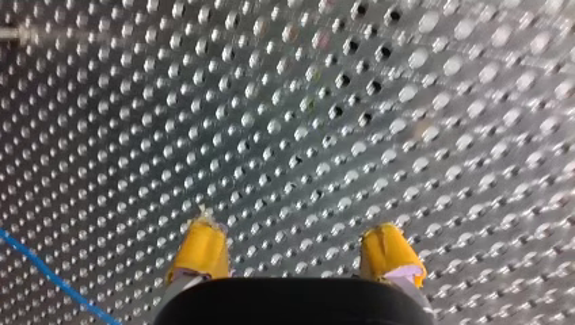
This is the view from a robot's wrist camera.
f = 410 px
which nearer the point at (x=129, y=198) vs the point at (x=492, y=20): The point at (x=492, y=20)
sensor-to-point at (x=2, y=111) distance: 35.4 cm
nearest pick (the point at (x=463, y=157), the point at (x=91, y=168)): The point at (x=463, y=157)
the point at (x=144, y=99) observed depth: 30.5 cm
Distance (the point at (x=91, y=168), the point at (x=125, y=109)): 6.7 cm
